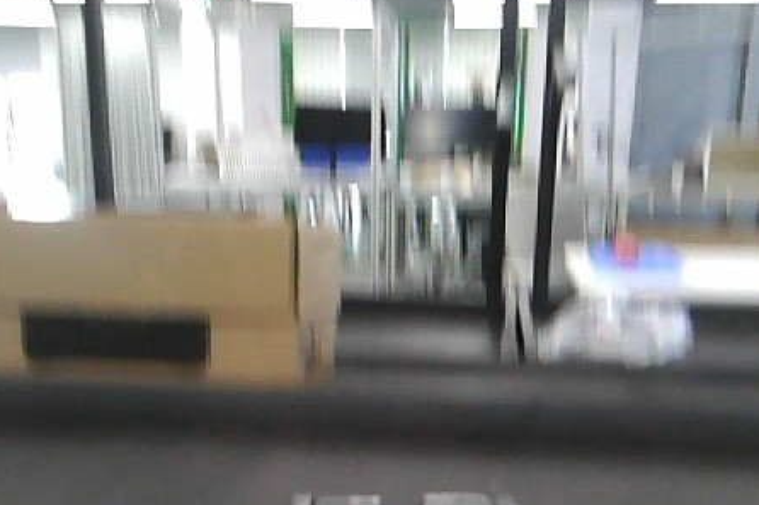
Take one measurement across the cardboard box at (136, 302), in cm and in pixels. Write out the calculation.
True size ≈ 20.2 cm
Endpoints: (134, 378), (140, 218)
Size in the image = sqrt((140 - 134)^2 + (378 - 218)^2) = 160 px
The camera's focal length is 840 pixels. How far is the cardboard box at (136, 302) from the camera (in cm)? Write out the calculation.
Depth = focal length * true size / size in the image = 840 * 20.2 / 160 = 106.0 cm
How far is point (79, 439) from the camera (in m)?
1.047
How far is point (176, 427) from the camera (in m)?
1.054
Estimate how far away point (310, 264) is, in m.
1.070
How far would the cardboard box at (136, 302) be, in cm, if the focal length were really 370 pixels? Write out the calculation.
Depth = focal length * true size / size in the image = 370 * 20.2 / 160 = 46.7 cm
